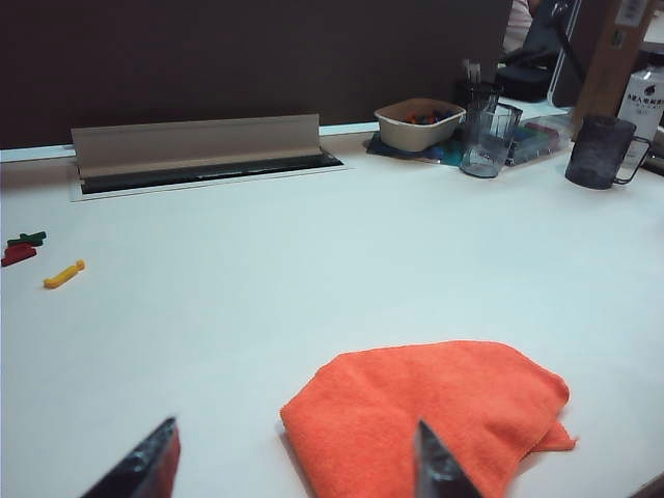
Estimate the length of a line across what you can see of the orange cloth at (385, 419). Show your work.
Real span ≈ 20.2 cm
Opposite edges: (280, 419), (559, 419)
Apparent span = 559 - 280 = 279 px
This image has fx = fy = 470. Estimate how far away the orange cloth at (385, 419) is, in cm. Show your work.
Distance from the camera = focal length * real span / apparent span = 470 * 20.2 / 279 = 34.0 cm
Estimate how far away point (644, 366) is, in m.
0.402
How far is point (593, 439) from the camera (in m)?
0.334
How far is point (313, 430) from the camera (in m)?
0.301
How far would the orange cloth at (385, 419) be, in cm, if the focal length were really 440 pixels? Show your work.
Distance from the camera = focal length * real span / apparent span = 440 * 20.2 / 279 = 31.9 cm
